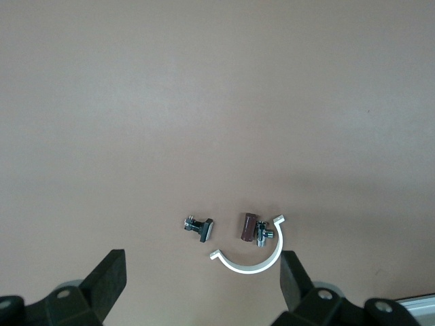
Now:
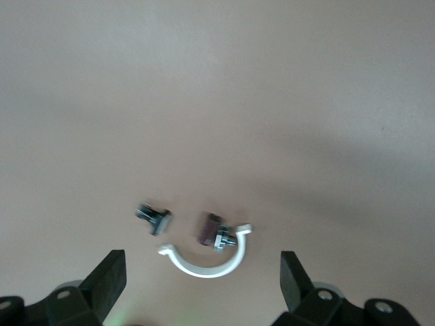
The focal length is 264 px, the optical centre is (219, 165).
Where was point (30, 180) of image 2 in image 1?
[88, 218]
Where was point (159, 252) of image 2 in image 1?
[209, 258]
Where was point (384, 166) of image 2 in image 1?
[379, 140]
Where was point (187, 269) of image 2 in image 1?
[236, 269]
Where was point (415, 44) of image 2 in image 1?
[372, 45]
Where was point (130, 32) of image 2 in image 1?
[158, 82]
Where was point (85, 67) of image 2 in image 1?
[127, 115]
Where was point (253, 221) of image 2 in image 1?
[285, 211]
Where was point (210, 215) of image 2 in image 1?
[247, 214]
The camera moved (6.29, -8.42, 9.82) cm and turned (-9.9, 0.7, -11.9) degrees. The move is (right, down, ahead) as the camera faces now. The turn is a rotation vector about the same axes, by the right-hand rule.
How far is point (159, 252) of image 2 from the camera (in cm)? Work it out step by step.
In image 1: (209, 258)
Lens distortion: small
Without the rotation = (209, 258) rotated by (9.9, -0.7, 11.9) degrees = (193, 205)
Disparity in y = 205 - 252 = -47 px
Pixels from centre = 205 - 165 = 40 px
Depth = (focal length · move down - pixels from centre · move ahead) / disparity = (264 · (-8.42) - 40 · 9.82) / (-47) = (-2222.88 - 392.8) / (-47) = -2615.68 / (-47) = 55.7 cm
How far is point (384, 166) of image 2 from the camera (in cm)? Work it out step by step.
In image 1: (379, 140)
Lens distortion: small
Without the rotation = (379, 140) rotated by (9.9, -0.7, 11.9) degrees = (384, 128)
Disparity in y = 128 - 166 = -38 px
Pixels from centre = 128 - 165 = -37 px
Depth = (focal length · move down - pixels from centre · move ahead) / disparity = (264 · (-8.42) - (-37) · 9.82) / (-38) = (-2222.88 - (-363.34)) / (-38) = -1859.54 / (-38) = 48.9 cm
